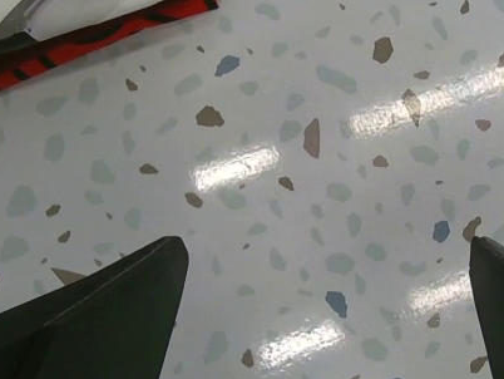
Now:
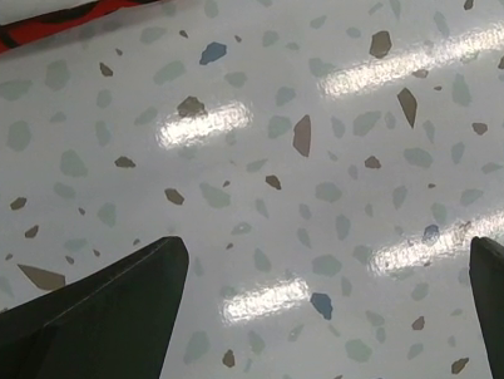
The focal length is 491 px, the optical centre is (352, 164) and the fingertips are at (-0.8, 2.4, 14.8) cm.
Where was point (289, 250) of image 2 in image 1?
[303, 249]
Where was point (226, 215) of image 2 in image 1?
[242, 216]
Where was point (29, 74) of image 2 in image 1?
[64, 92]
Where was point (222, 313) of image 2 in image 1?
[240, 312]
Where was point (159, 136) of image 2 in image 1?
[180, 143]
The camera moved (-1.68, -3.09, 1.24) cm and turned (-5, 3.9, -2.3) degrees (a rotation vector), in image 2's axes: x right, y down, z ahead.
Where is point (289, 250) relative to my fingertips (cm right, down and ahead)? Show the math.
Match in image 1: (303, 249)
Lens distortion: small
Corrected for the turn = (303, 249) rotated by (5, -3.9, 2.3) degrees = (267, 203)
Shift in y = 203 − 250 = -47 px
Pixels from centre = 203 − 164 = 39 px
Depth = (focal length × move down − pixels from centre × move ahead) / shift = (491 × (-3.09) − 39 × 1.24) / (-47) = (-1517.19 − 48.36) / (-47) = -1565.55 / (-47) = 33.3 cm
Right of the camera = (x − centre x) × depth / focal length = (289 − 352) × 33.3 / 491 = -4.3 cm
Down from the camera = (y − centre y) × depth / focal length = (250 − 164) × 33.3 / 491 = 5.8 cm
From the fingertips = (right, down, depth) − fingertips = (-4.3, 5.8, 33.3) − (-0.8, 2.4, 14.8) = (-3.5, 3.4, 18.5) cm
Between the fingers? no
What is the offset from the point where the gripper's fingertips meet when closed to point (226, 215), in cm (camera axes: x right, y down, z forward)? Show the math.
Match in image 1: (242, 216)
Lens distortion: small
Corrected for the turn = (242, 216) rotated by (5, -3.9, 2.3) degrees = (206, 168)
Shift in y = 168 − 215 = -47 px
Pixels from centre = 168 − 164 = 4 px
Depth = (focal length × move down − pixels from centre × move ahead) / shift = (491 × (-3.09) − 4 × 1.24) / (-47) = (-1517.19 − 4.96) / (-47) = -1522.15 / (-47) = 32.4 cm
Right of the camera = (x − centre x) × depth / focal length = (226 − 352) × 32.4 / 491 = -8.3 cm
Down from the camera = (y − centre y) × depth / focal length = (215 − 164) × 32.4 / 491 = 3.4 cm
From the fingertips = (right, down, depth) − fingertips = (-8.3, 3.4, 32.4) − (-0.8, 2.4, 14.8) = (-7.5, 1.0, 17.6) cm
Between the fingers? no
